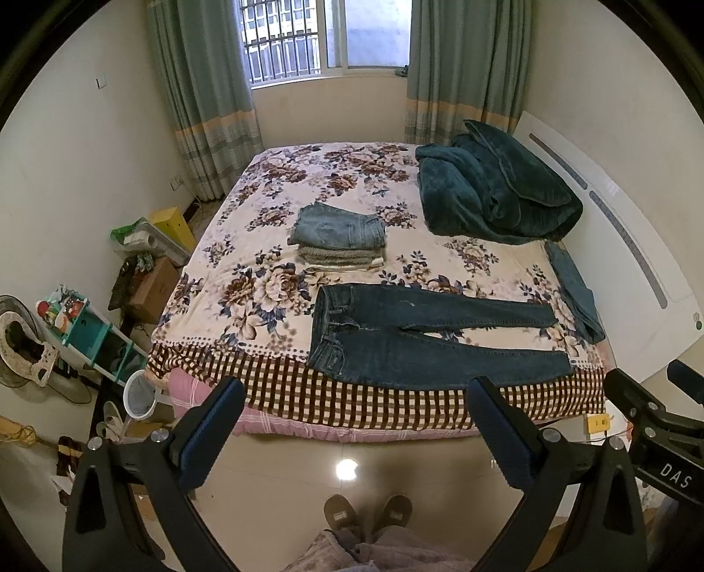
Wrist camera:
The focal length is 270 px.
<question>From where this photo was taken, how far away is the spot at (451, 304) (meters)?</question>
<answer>~0.863m.</answer>
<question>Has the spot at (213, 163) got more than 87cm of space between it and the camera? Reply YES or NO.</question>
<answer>YES.</answer>
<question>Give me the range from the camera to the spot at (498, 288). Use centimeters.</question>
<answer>~90.9cm.</answer>
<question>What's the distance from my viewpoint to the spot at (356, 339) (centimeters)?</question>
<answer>~76.3cm.</answer>
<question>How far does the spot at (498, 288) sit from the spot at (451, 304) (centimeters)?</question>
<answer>~22.9cm.</answer>
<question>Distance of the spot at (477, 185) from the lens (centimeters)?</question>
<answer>~102.0cm.</answer>
